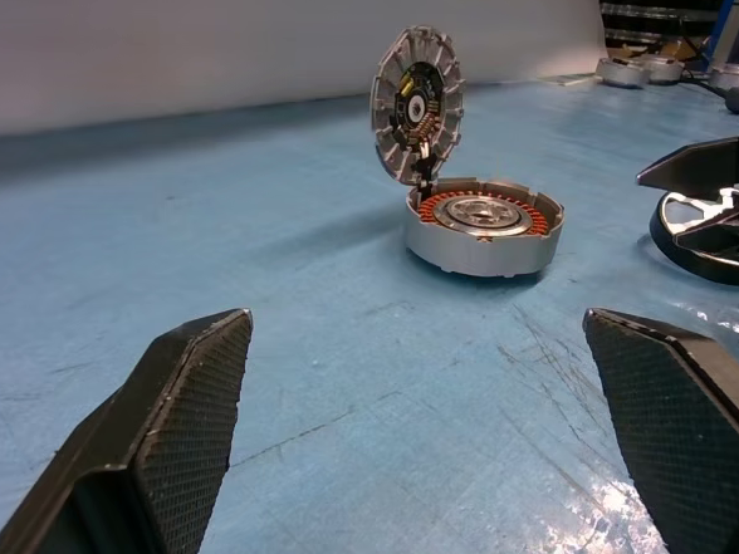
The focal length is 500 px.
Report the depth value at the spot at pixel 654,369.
7.9 centimetres.
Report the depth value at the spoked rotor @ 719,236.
28.7 centimetres.
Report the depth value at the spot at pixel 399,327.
24.4 centimetres.
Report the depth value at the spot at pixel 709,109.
79.7 centimetres.
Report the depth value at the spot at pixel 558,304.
26.7 centimetres.
